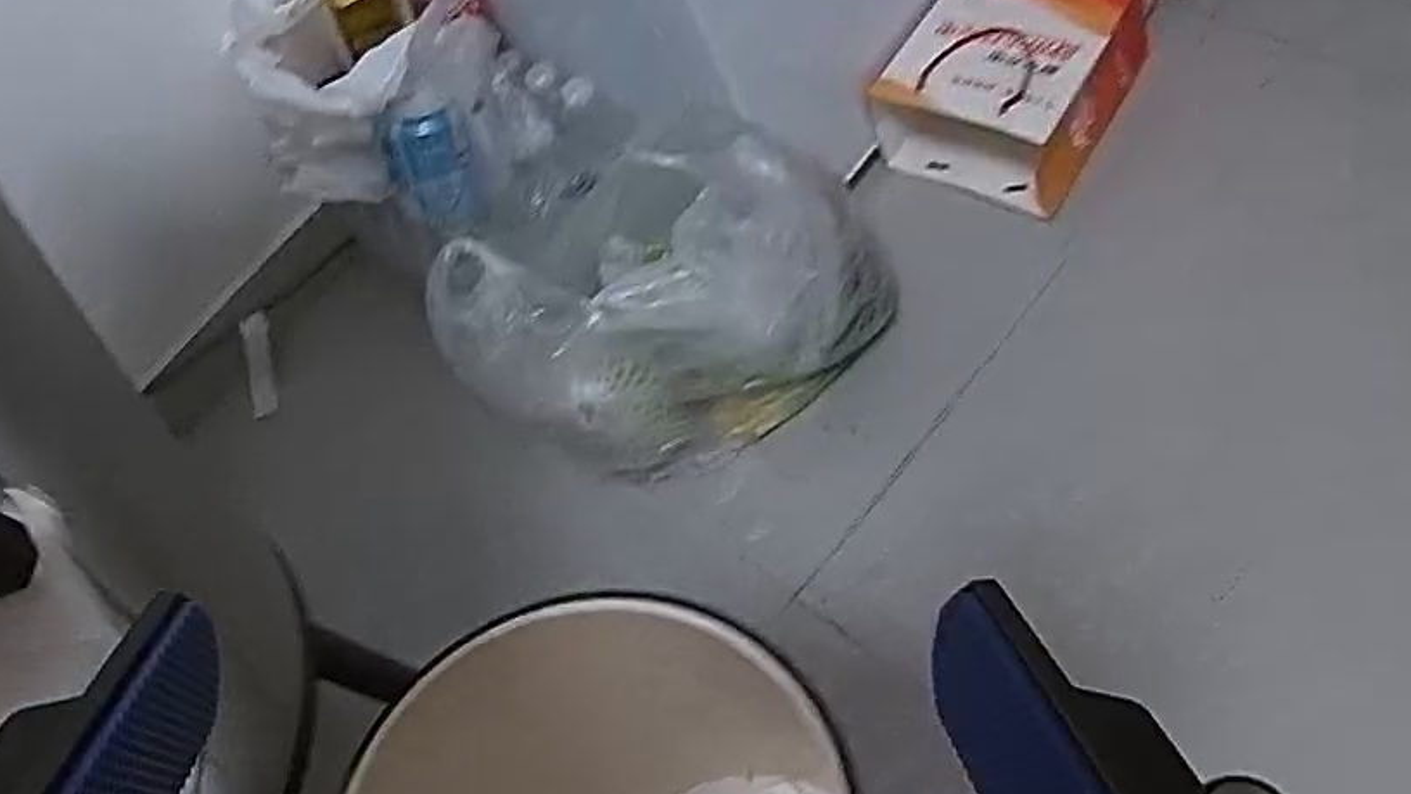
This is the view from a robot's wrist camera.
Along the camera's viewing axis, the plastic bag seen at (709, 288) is 83.7 centimetres out.
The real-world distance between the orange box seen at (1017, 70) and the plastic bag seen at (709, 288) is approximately 40.1 centimetres.
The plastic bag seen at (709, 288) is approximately 34.8 centimetres in width.
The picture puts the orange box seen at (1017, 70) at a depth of 94.6 centimetres.
